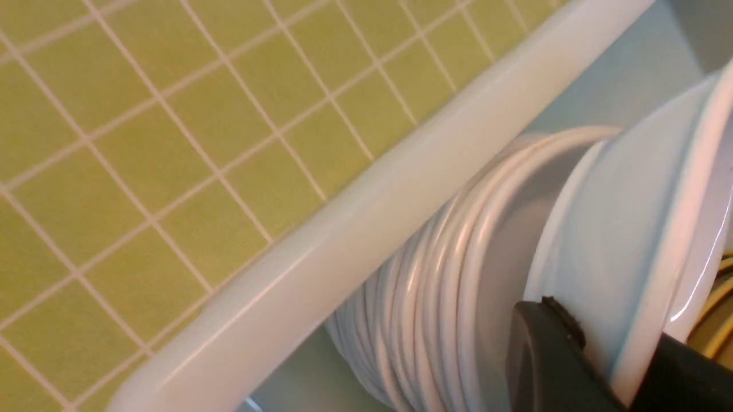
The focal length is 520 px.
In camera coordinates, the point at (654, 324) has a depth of 0.090 metres.
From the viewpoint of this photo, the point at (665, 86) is 0.399 metres away.
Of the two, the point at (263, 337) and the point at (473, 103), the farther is the point at (473, 103).
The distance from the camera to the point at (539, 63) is 0.181 metres.
